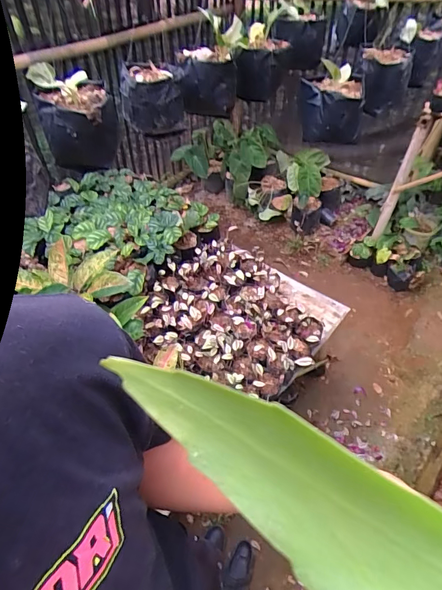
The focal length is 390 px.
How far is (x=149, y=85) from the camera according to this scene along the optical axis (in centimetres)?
84.3

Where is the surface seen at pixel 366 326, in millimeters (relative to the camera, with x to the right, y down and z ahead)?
(940, 205, 2542)

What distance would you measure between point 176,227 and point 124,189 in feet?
1.610

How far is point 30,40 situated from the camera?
232.1 cm

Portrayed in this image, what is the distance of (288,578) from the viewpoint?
1.672 metres

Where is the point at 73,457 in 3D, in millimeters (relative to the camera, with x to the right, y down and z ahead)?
(-86, 95, 231)

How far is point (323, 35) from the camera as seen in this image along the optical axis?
1.108 meters

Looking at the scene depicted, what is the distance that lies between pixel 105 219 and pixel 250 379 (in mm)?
1158

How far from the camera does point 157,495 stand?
1.401ft

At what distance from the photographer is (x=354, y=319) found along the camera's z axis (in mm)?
2595

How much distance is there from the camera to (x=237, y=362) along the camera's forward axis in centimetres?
158.1

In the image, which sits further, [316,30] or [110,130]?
[316,30]

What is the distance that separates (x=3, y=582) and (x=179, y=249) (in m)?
1.829

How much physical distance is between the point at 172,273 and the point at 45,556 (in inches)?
67.71

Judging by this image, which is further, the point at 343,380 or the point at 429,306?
the point at 429,306

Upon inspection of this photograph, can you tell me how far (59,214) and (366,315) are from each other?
6.419ft

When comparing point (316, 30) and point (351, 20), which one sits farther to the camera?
point (351, 20)

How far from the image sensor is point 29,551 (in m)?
0.204

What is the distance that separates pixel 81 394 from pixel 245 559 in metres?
1.742

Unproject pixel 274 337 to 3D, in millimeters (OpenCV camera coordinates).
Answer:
(230, 182, 1683)

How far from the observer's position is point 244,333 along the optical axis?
66.19 inches

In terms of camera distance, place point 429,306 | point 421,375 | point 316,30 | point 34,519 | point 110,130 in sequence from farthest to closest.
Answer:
point 429,306 > point 421,375 > point 316,30 > point 110,130 > point 34,519

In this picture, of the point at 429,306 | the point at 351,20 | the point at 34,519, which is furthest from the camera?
the point at 429,306
